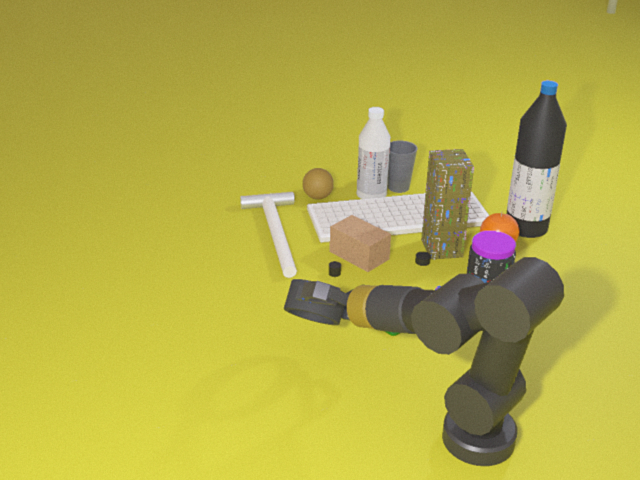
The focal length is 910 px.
Query: how far away is the ball @ (318, 183) from the camera in this shot
Answer in a sentence.
Result: I'd say 1.89 meters.
Query: Work out how far the box @ (447, 203) is from the camera's viewpoint. Answer in a sentence.
Result: The camera is 1.68 meters from the box @ (447, 203).
Query: does the camera sit more than 1 meter from the point at (327, 181)
Result: Yes.
Query: Need depth of the bottle @ (373, 157) from the camera. Tell me briefly.
Result: About 1.88 meters from the camera.
Query: Depth check: is the point at (482, 90) in front of the point at (3, 243) from the camera's point of view?
Result: No.
Query: What's the z-distance of the point at (508, 238) from the camera? Tell me briefly.
Result: Roughly 1.62 meters from the viewpoint.
Query: What distance is the point at (514, 428) from the camera at? Answer in a sentence.
Result: I'd say 1.31 meters.
Query: How far off is the box @ (447, 203) from the point at (471, 375)? Tell me briefly.
Result: Looks like 0.50 meters.
